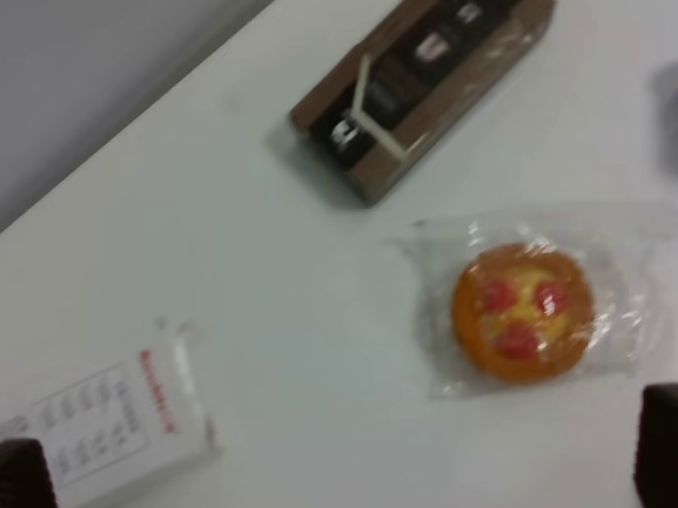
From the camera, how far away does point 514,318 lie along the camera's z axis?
1.210 feet

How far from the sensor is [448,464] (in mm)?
377

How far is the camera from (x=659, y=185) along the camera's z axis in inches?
15.91

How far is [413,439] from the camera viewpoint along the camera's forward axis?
38.2 centimetres

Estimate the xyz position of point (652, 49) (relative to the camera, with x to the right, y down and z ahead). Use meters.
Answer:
(0.184, -0.120, 0.427)

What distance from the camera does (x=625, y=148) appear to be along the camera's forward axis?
1.351ft

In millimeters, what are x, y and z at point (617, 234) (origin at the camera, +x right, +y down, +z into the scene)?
(154, -11, 398)

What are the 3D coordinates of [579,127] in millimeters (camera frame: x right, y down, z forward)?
(139, -73, 418)

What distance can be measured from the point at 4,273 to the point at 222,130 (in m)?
0.16

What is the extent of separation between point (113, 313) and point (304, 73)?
0.19 meters

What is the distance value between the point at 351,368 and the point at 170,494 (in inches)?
4.71

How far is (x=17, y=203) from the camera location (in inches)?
17.55

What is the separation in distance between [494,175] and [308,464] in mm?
194

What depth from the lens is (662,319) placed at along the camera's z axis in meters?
0.38

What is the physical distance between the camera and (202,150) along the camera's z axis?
0.44 m

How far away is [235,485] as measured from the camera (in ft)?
1.27

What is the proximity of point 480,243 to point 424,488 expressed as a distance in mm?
137

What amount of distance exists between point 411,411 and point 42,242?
0.24 meters
